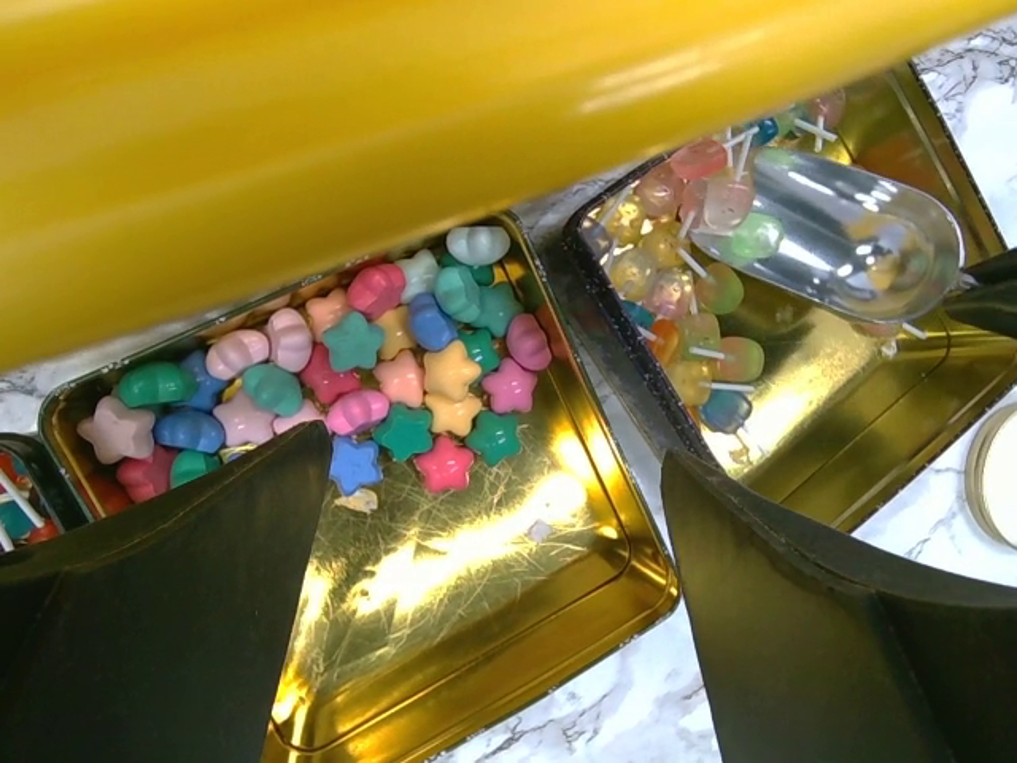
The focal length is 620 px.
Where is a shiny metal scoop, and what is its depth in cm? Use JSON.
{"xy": [870, 250], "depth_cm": 25.8}
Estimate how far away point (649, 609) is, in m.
0.246
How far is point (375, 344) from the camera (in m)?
0.236
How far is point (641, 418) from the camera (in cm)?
28.0
